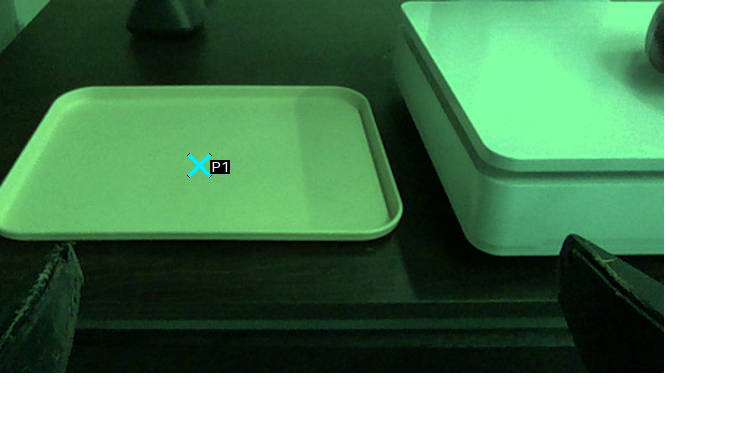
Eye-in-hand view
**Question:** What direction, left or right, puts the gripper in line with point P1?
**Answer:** left

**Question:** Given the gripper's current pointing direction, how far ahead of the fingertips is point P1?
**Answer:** 0.334 m

